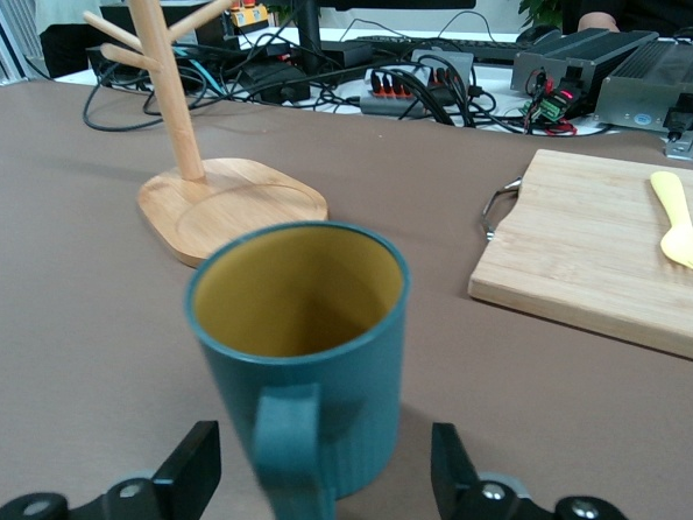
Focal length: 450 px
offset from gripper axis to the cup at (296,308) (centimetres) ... 1.7 to the left, then 4.6 up
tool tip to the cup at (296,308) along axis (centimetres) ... 6.1
